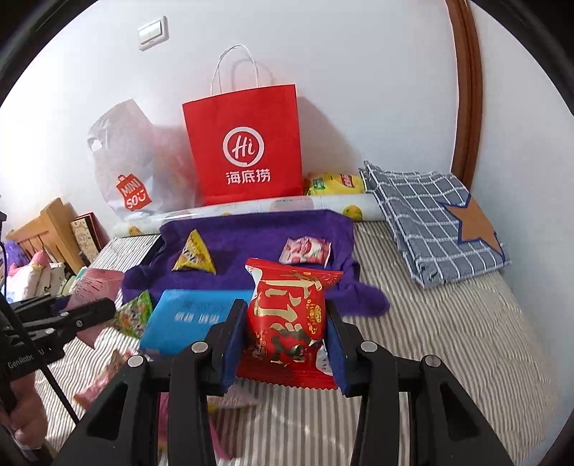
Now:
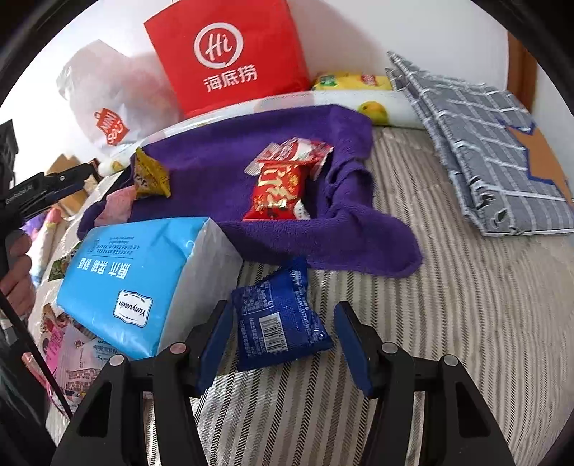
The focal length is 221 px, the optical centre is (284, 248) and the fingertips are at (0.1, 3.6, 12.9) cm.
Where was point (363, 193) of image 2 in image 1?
[356, 276]
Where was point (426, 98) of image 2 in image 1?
[389, 204]
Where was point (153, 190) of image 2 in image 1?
[202, 266]
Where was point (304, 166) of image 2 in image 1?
[320, 260]
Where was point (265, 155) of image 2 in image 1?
[287, 249]
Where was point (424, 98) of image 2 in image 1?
[388, 204]
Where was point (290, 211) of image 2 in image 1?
[316, 287]
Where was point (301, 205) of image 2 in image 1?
[320, 284]
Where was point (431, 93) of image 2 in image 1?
[393, 200]
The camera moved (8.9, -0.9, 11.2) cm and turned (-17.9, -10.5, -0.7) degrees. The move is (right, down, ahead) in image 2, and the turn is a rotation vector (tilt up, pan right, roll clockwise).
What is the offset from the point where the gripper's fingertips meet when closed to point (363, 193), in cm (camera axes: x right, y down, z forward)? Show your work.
Same point in image 1: (356, 276)
Lens distortion: small
With the camera's turn undone = (356, 276) rotated by (17.9, 10.5, 0.7) degrees = (405, 207)
Shift in x = 405 − 363 = 42 px
Pixels from centre = 405 − 284 = 121 px
Depth = (focal length × move right − pixels from centre × move ahead) ÷ shift = (221 × 8.9 − 121 × 11.2) ÷ 42 = (1966.9 − 1355.2) ÷ 42 = 611.7 ÷ 42 = 14.6 cm
Right of the camera ≈ 5.6 cm
Down from the camera ≈ -3.8 cm
From the fingertips = (right, down, depth) − fingertips = (5.6, -3.8, 14.6) − (0.1, 3.6, 12.9) = (5.5, -7.4, 1.7) cm
Would closing now pinch that exact spot? no
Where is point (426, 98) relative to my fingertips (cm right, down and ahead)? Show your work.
Same point in image 1: (389, 204)
Lens distortion: too large to triangulate
Depth ≈ 15.8 cm
Right of the camera ≈ 15.2 cm
Down from the camera ≈ -16.1 cm
From the fingertips = (right, down, depth) − fingertips = (15.2, -16.1, 15.8) − (0.1, 3.6, 12.9) = (15.1, -19.7, 2.9) cm
Would closing now pinch that exact spot? no
